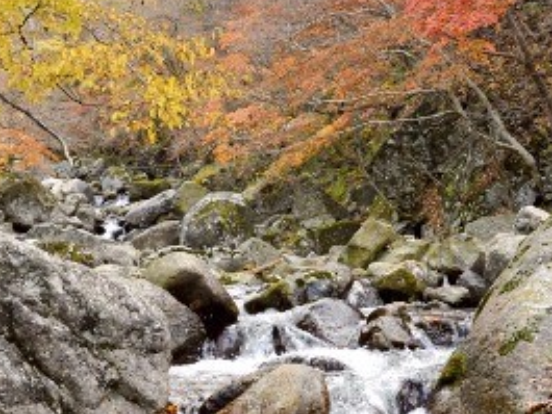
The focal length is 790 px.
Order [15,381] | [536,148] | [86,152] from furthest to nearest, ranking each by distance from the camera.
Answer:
[86,152] > [536,148] > [15,381]

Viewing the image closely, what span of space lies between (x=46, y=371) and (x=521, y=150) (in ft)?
37.7

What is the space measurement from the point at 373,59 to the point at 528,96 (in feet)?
10.6

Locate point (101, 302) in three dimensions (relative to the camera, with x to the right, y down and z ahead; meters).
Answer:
(-1.26, 0.69, 5.62)

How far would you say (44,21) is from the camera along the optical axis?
7.17 metres

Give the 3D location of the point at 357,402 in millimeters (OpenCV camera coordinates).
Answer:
(713, 1726, 7054)

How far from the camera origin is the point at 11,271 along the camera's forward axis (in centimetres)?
538

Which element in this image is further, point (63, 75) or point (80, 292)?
point (63, 75)

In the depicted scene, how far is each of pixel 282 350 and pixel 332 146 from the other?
36.5 feet

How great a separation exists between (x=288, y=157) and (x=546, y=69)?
5425 millimetres

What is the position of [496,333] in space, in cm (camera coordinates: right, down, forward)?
(176, 101, 640)

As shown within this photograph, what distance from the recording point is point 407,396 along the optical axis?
23.3 feet

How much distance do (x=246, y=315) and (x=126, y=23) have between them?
4.61 meters

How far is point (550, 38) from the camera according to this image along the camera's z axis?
15.2 meters

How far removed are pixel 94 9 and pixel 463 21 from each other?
22.3 feet

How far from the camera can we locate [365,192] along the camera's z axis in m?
19.1

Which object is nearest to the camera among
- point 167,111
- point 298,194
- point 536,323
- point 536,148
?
point 536,323

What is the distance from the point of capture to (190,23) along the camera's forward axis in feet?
88.4

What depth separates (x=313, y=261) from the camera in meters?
15.2

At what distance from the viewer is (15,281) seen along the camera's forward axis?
5.36 meters

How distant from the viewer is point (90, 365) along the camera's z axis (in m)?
5.40

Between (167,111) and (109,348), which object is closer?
(109,348)

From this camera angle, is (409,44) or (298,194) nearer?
(409,44)
